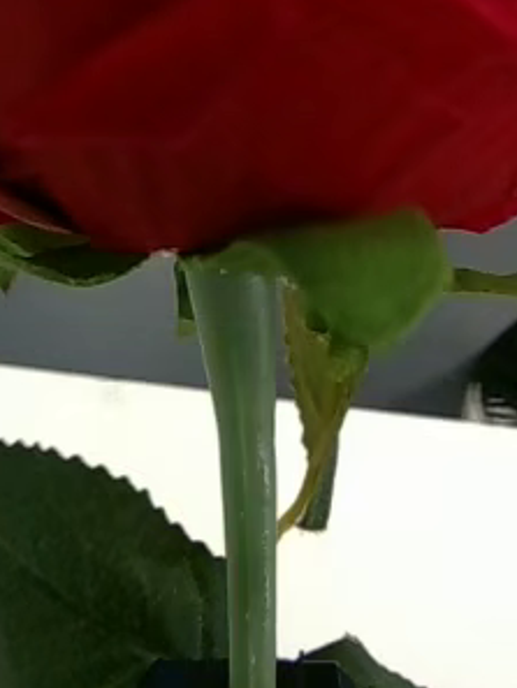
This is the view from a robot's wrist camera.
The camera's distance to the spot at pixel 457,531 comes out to 57.3 cm.
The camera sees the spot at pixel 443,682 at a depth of 51.6 cm.
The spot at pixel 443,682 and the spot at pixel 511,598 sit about 8.1 cm from each other.
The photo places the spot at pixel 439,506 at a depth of 57.5 cm.
